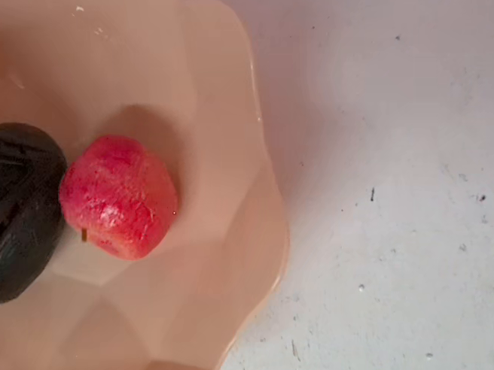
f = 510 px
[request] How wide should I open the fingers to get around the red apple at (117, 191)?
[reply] approximately 58 millimeters
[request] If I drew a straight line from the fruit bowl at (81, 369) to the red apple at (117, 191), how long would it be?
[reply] approximately 93 millimeters
